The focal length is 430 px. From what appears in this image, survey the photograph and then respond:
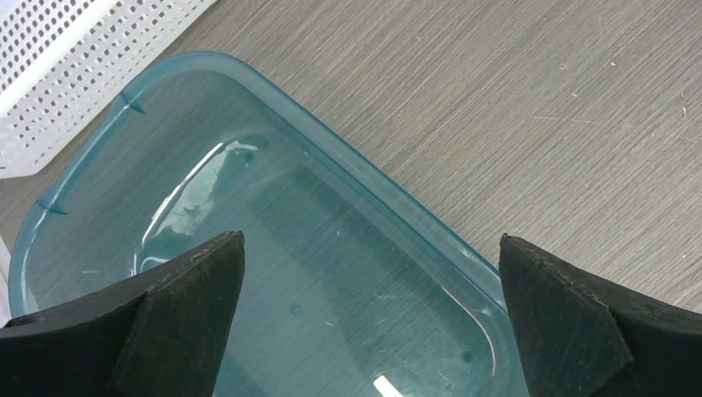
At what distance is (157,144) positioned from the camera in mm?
406

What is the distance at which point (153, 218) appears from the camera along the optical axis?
39.7cm

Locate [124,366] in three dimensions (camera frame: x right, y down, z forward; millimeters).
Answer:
(-42, 31, 83)

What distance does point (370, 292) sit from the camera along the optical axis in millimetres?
329

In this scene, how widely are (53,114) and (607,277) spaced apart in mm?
453

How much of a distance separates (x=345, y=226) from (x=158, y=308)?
9.80 inches

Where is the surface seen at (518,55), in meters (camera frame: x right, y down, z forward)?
(0.127, -0.108, 0.317)

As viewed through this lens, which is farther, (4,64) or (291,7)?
(4,64)

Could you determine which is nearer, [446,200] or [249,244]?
[446,200]

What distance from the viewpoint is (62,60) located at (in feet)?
1.078

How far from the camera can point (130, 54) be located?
15.02 inches

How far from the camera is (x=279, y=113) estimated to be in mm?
274

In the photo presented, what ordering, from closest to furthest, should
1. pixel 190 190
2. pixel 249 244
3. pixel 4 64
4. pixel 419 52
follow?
pixel 419 52 → pixel 249 244 → pixel 190 190 → pixel 4 64

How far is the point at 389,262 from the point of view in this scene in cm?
32.7

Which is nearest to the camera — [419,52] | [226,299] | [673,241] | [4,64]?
[226,299]

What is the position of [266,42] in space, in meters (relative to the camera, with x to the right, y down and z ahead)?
(-0.075, -0.138, 0.386)

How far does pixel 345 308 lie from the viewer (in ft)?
1.092

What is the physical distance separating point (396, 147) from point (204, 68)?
149mm

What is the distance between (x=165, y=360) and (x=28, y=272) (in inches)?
11.72

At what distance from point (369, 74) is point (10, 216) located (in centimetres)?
38.4

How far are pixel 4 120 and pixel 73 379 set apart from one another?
35.5cm

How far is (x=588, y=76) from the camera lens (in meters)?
0.300

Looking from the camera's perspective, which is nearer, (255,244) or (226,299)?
(226,299)
